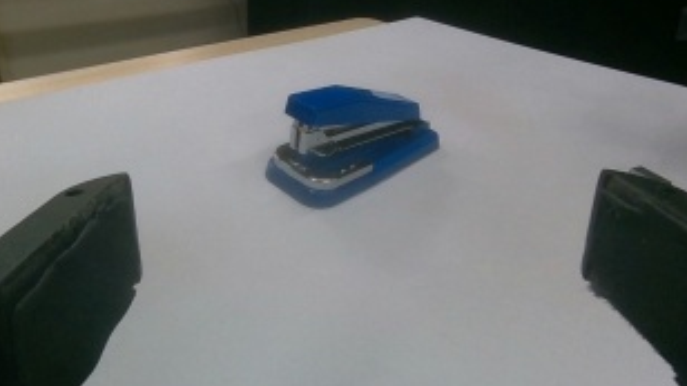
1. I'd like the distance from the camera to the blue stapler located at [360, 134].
32.3 centimeters.
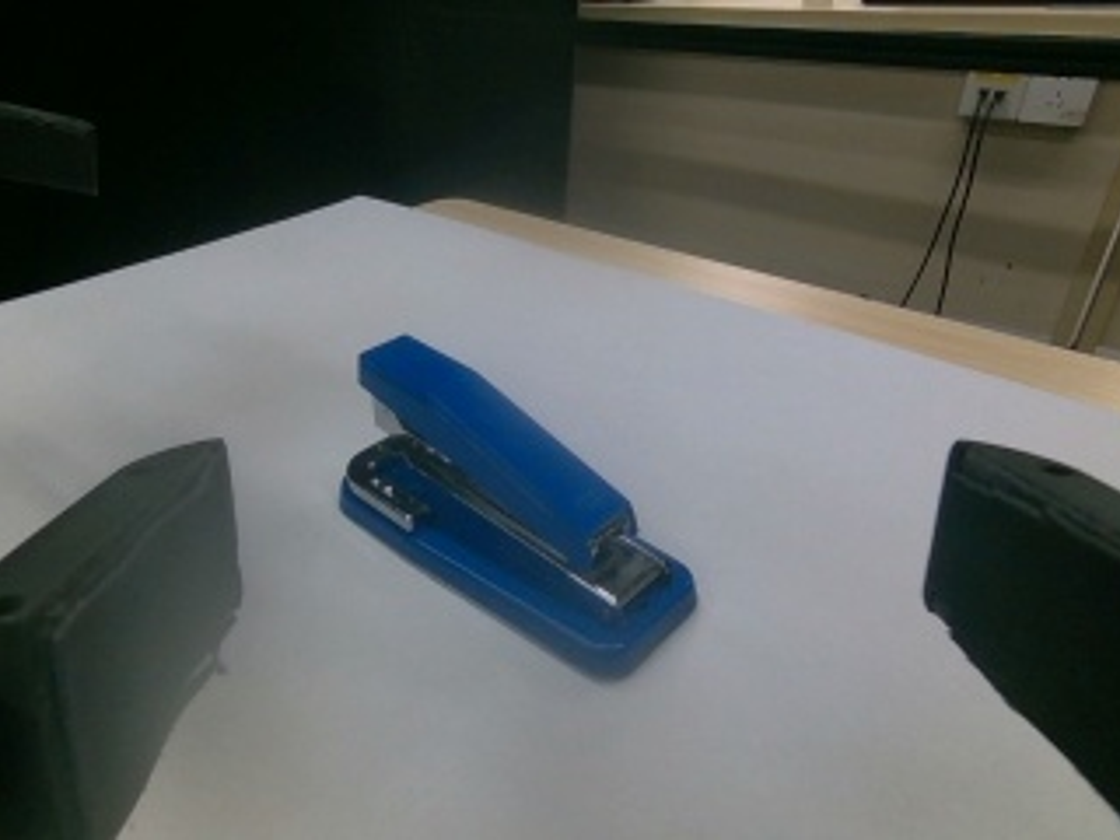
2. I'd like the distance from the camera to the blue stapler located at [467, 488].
25.8 centimeters.
